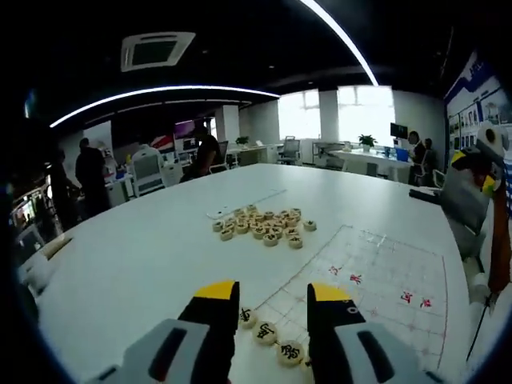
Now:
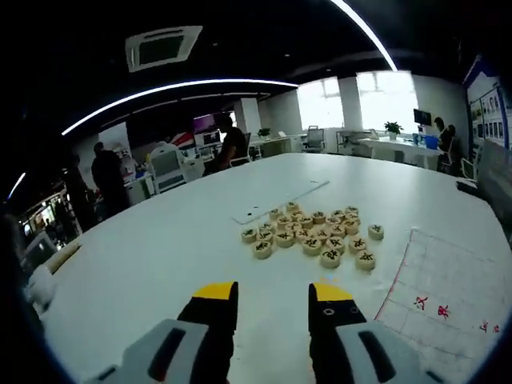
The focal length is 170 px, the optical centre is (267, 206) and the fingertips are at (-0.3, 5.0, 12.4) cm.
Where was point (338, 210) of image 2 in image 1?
[285, 210]
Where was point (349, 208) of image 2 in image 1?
[294, 208]
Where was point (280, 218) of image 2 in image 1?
[241, 215]
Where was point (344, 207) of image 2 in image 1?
[293, 208]
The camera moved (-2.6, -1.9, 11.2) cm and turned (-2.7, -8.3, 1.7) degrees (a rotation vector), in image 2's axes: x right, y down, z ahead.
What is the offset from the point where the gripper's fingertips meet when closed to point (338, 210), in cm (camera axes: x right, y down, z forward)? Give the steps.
Match in image 1: (285, 210)
Lens distortion: too large to triangulate
Estimated depth ≈ 28.9 cm
Right of the camera ≈ 12.8 cm
Down from the camera ≈ 0.7 cm
Offset = (right, down, depth) − fingertips = (12.8, 0.7, 28.9) − (-0.3, 5.0, 12.4) = (13.1, -4.3, 16.5) cm
Between the fingers? no
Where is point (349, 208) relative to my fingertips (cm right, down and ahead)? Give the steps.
Match in image 1: (294, 208)
Lens distortion: too large to triangulate
Estimated depth ≈ 29.0 cm
Right of the camera ≈ 15.2 cm
Down from the camera ≈ 0.3 cm
Offset = (right, down, depth) − fingertips = (15.2, 0.3, 29.0) − (-0.3, 5.0, 12.4) = (15.5, -4.7, 16.6) cm
Between the fingers? no
